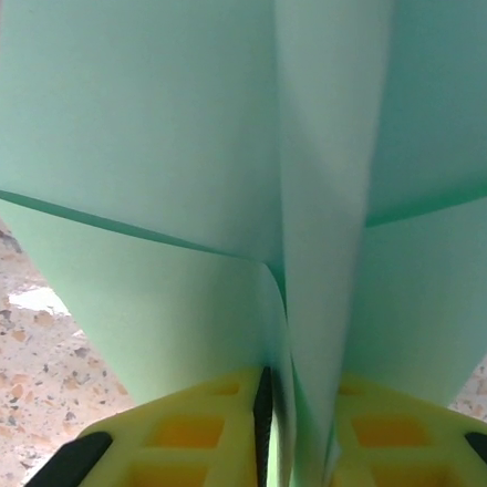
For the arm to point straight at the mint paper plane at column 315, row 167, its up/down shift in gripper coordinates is 4.7 cm up.
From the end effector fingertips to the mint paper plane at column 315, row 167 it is 4.8 cm.
